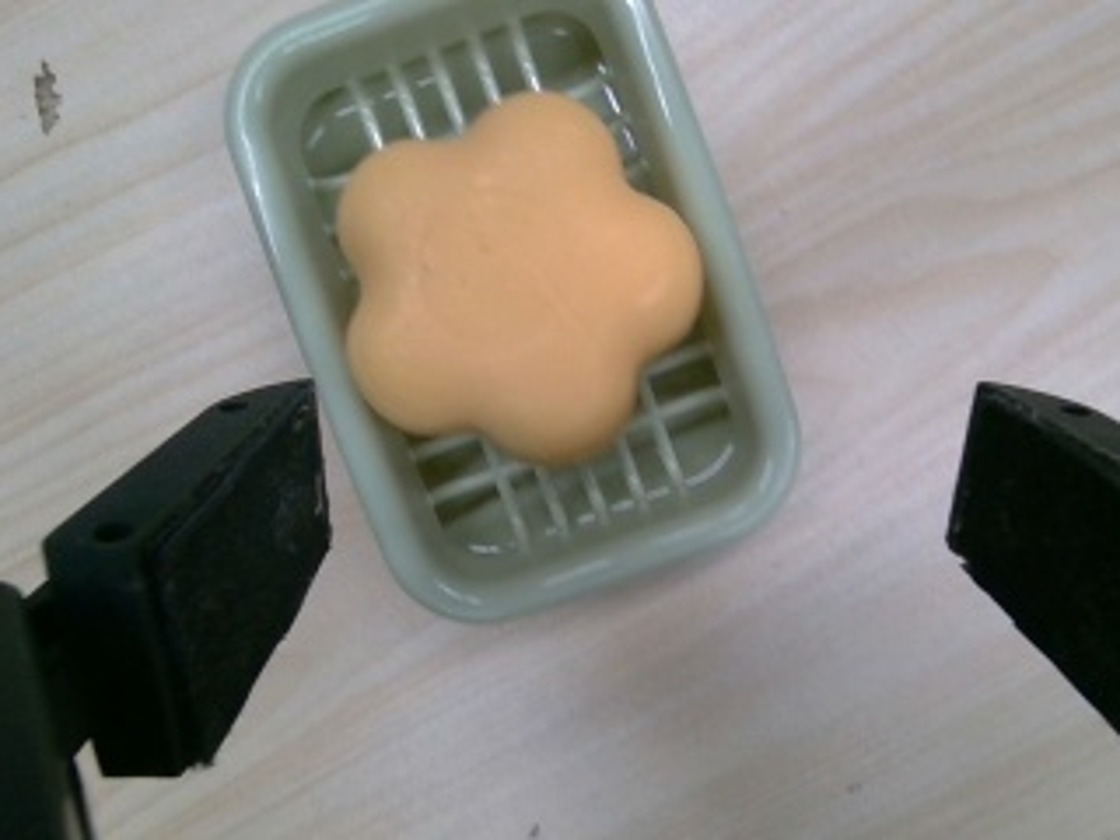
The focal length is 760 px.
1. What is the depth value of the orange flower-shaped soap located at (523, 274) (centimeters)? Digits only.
13.2
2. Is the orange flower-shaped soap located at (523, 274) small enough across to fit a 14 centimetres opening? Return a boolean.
True
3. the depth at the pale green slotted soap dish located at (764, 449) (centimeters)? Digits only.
14.8
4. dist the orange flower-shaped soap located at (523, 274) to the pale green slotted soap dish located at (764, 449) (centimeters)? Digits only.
5.7
